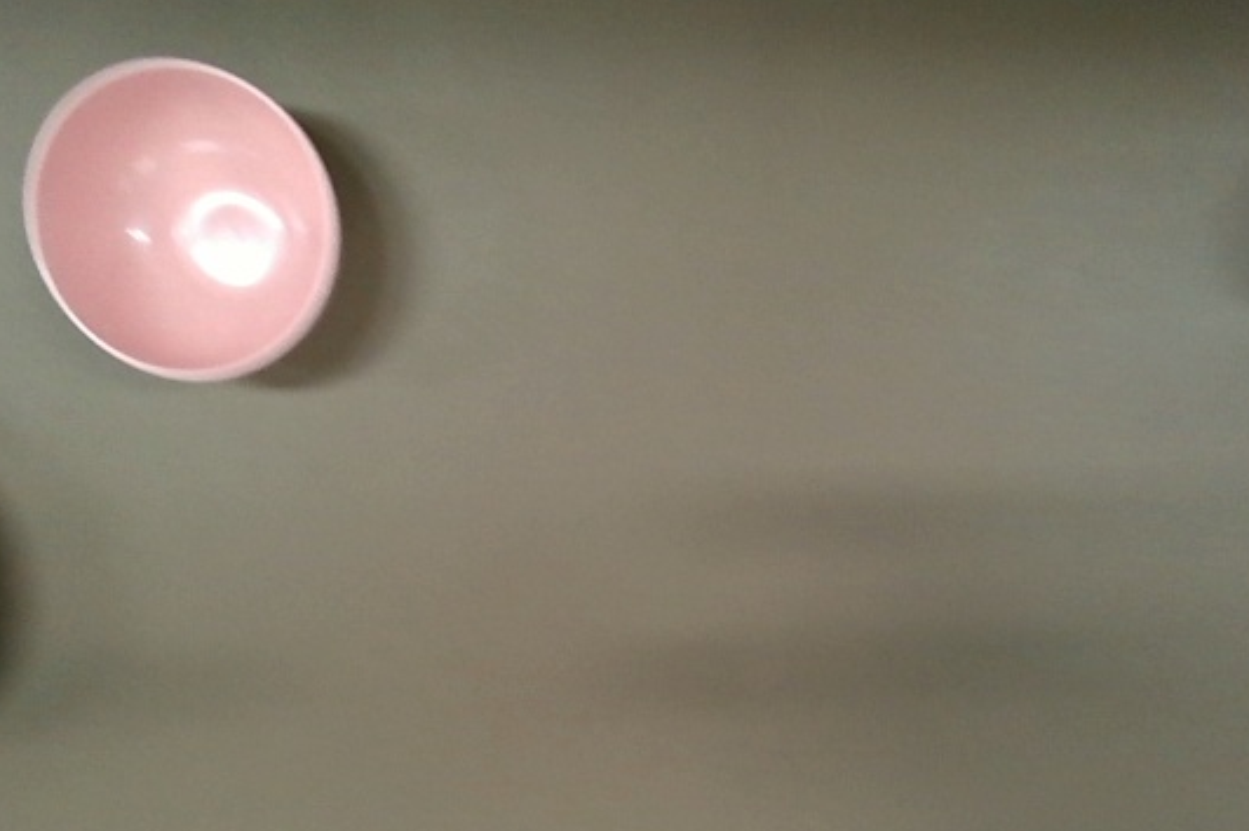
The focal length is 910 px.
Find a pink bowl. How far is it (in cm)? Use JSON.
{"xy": [179, 207], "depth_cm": 43.7}
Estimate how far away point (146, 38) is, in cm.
43.6
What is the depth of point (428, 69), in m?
0.442
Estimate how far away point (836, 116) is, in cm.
45.0
